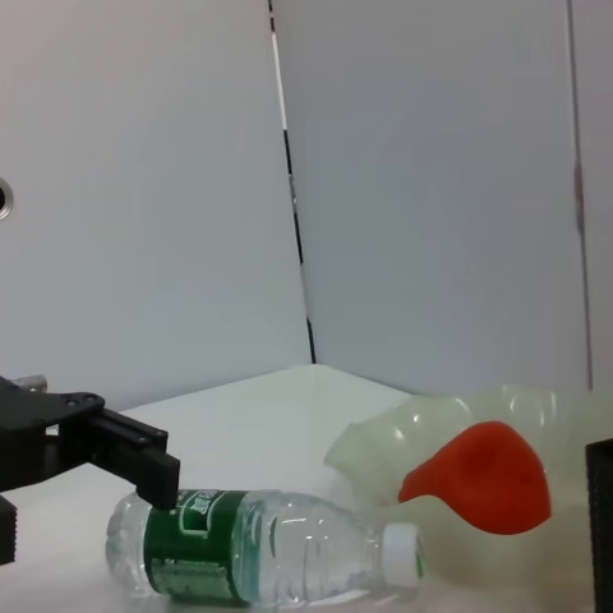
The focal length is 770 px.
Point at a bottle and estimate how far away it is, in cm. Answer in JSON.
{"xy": [258, 548], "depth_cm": 41.5}
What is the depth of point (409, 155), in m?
0.709
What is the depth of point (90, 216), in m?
0.822
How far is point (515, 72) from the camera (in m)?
0.581
